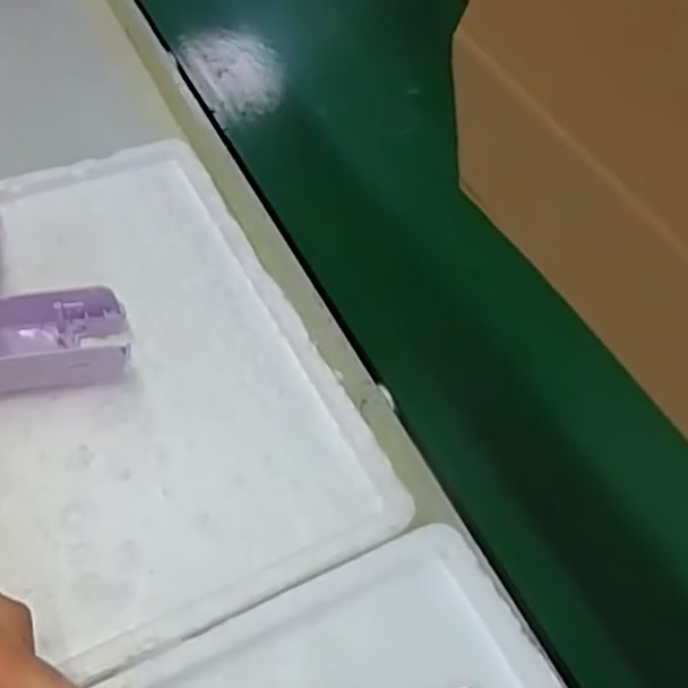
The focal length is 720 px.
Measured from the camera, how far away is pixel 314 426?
1.203ft

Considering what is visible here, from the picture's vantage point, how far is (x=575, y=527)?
41.8 centimetres

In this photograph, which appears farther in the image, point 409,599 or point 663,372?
point 409,599

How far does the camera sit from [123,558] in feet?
1.02

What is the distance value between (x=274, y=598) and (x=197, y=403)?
0.10 m

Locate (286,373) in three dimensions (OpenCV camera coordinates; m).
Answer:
(-0.032, 0.015, 0.380)

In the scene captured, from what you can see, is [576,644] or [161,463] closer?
[161,463]

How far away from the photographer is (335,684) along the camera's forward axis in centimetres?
30.4

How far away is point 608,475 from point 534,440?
1.57 inches

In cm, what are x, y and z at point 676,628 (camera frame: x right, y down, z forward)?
(15.2, 13.3, 39.1)

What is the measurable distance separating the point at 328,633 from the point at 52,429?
15.5cm

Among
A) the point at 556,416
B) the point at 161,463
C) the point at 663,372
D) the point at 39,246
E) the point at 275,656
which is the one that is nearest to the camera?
the point at 663,372

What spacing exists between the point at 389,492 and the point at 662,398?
0.13 metres

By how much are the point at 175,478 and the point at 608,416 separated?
235mm

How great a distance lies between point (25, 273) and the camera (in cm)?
37.8

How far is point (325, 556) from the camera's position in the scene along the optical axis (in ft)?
1.07

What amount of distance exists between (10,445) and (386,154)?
0.34 metres

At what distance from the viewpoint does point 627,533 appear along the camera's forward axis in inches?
16.14

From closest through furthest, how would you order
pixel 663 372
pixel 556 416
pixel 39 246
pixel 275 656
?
pixel 663 372 < pixel 275 656 < pixel 39 246 < pixel 556 416

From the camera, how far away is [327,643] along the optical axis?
0.31 metres

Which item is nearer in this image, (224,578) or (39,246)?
(224,578)

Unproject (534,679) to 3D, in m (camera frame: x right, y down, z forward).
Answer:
(0.073, 0.134, 0.325)

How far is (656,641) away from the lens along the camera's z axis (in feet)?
1.29
